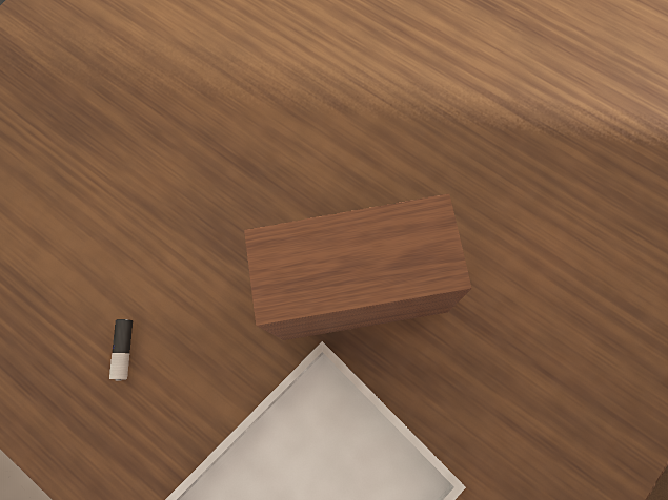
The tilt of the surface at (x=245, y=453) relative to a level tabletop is 0°.
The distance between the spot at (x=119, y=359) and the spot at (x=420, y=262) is 269 millimeters.
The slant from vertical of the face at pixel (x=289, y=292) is 90°.
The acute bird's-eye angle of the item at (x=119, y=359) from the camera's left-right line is 90°.
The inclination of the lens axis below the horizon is 75°.
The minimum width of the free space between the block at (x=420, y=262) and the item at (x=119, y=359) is 127 millimeters.
